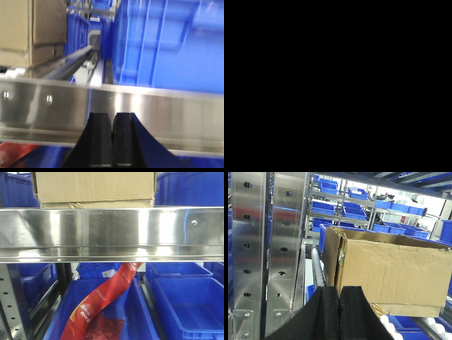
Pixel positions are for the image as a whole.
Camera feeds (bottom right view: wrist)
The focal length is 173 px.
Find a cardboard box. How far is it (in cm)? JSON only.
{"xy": [385, 273], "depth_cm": 43.0}
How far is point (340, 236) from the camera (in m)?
0.41
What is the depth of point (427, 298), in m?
0.46
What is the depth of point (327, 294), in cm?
10.0
